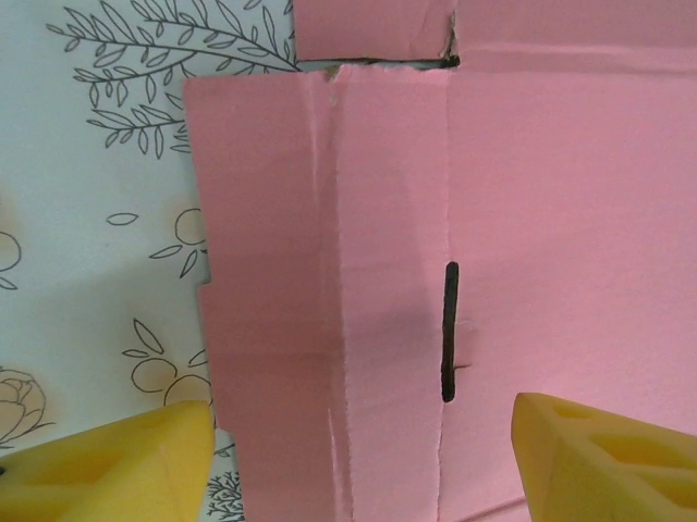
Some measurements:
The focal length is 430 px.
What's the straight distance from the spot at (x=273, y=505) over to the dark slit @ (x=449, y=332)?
around 6.7 cm

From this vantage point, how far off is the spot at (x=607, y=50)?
around 10.7 cm

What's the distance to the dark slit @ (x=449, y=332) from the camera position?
around 10.9 cm

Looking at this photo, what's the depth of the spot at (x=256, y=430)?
around 10.6 cm

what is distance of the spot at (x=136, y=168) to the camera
around 8.9 cm

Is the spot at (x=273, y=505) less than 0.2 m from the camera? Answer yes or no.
yes

